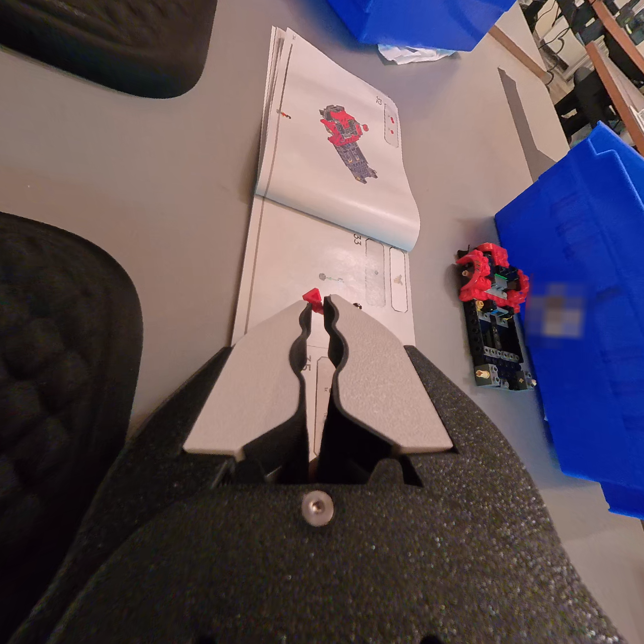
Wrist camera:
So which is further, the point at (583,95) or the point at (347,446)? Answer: the point at (583,95)
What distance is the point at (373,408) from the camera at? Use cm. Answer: 7.3 centimeters
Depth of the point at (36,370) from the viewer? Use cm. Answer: 9.3 centimeters
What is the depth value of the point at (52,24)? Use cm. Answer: 13.3 centimeters
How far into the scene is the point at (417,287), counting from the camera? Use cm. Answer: 21.9 centimeters
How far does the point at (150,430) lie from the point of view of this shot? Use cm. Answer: 6.8 centimeters
